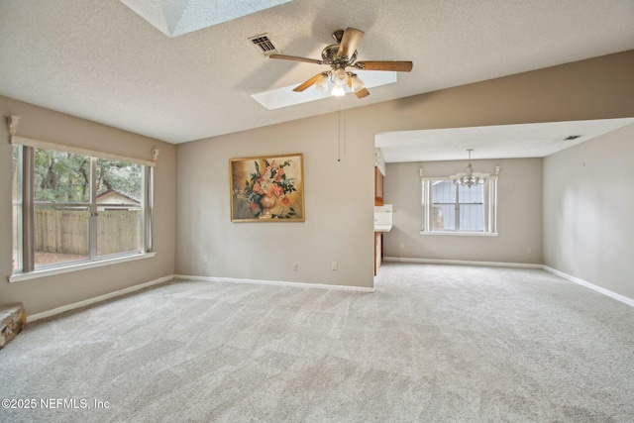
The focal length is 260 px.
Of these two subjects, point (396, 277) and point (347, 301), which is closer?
point (347, 301)

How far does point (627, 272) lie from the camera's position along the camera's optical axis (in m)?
3.44

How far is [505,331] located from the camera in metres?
2.64

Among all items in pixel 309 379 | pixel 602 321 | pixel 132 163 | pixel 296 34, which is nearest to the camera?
pixel 309 379

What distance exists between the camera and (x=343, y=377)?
1897mm

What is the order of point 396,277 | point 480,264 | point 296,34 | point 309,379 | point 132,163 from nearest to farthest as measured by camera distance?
1. point 309,379
2. point 296,34
3. point 132,163
4. point 396,277
5. point 480,264

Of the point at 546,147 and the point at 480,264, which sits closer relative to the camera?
the point at 546,147

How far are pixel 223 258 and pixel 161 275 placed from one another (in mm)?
1129

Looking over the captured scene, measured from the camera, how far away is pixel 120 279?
3809 mm

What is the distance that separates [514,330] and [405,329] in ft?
3.71

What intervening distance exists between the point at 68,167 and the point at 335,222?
3612 mm

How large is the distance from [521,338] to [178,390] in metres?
3.04

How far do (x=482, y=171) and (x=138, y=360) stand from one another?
6.93 m

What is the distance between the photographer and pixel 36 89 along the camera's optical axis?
2592 mm

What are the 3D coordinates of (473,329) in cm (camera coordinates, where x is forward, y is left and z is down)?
(268, -164, 124)

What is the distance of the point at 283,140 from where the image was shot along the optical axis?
166 inches

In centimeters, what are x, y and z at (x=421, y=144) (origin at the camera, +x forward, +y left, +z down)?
(455, -186, -120)

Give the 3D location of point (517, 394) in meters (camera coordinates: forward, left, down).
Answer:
(1.73, -1.36, 1.24)

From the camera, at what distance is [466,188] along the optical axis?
626 centimetres

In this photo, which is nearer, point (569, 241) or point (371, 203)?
point (371, 203)

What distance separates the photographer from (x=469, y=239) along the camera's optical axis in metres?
6.04

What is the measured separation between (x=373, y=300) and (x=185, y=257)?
11.3 ft

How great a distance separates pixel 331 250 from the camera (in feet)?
13.3
